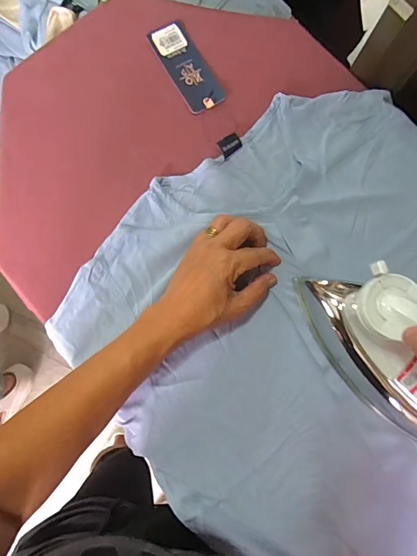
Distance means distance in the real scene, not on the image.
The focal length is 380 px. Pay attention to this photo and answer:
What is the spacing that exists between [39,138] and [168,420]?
34.2 cm

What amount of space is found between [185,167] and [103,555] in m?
0.367

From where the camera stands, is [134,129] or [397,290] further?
[134,129]

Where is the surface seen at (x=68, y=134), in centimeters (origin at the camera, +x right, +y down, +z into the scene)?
(-16.2, -16.6, 44.5)

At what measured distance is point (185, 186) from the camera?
0.438 meters

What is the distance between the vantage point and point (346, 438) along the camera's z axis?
0.386 metres

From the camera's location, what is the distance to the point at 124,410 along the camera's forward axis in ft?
1.284

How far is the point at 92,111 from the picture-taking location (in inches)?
17.77

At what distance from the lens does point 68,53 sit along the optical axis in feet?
1.504

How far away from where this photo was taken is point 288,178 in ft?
1.432

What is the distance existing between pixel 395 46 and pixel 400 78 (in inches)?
1.49

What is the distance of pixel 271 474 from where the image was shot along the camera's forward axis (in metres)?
0.378

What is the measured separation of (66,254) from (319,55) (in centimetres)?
38.9

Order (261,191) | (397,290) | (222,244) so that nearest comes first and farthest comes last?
1. (397,290)
2. (222,244)
3. (261,191)

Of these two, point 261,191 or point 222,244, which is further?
point 261,191

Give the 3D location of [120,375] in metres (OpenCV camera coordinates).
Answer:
(-0.078, 0.087, 0.341)

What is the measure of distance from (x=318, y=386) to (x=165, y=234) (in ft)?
0.743

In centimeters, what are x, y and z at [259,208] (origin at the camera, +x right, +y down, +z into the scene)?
(5.7, -7.8, 42.8)

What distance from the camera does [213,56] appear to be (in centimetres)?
46.6

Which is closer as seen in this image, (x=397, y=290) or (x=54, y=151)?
(x=397, y=290)

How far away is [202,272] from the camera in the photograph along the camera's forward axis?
0.368 metres

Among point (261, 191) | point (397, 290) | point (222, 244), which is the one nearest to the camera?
point (397, 290)

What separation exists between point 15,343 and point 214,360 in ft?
2.954
